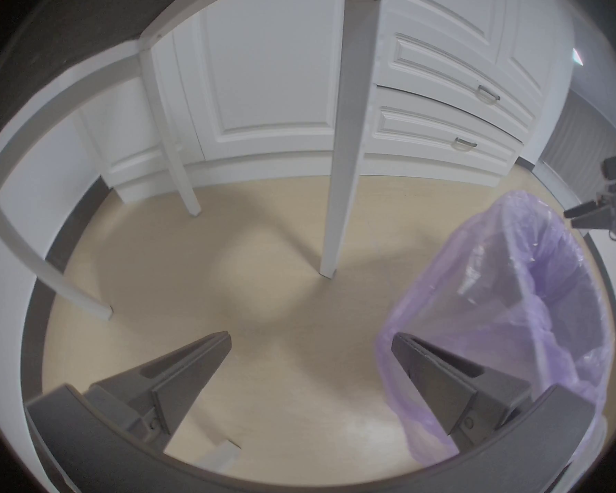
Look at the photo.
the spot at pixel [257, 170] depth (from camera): 47.5 centimetres
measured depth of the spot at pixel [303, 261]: 34.0 centimetres
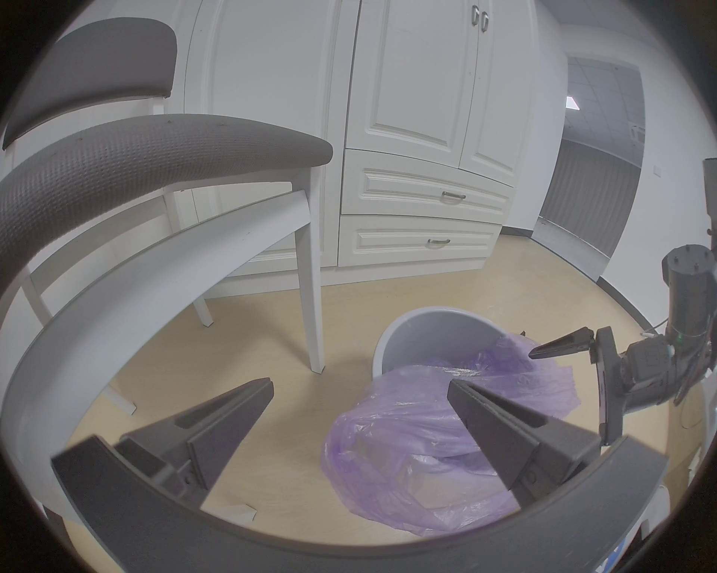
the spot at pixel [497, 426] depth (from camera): 5.0 centimetres
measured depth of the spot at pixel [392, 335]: 23.0 centimetres
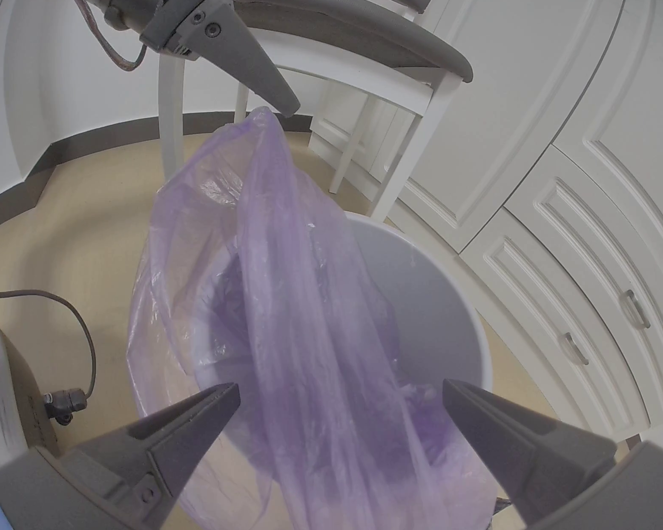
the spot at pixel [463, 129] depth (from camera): 44.4 centimetres
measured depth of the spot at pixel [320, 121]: 82.4 centimetres
